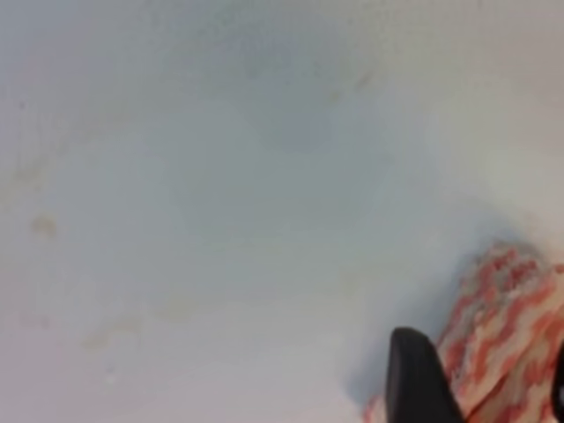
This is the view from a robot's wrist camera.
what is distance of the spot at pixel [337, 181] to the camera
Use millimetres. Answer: 331 millimetres
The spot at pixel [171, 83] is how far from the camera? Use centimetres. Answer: 39.2 centimetres
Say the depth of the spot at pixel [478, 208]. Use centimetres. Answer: 29.8 centimetres
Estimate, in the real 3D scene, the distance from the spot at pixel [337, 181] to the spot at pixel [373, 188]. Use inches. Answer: 0.9 inches
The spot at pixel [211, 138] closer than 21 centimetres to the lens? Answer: nope
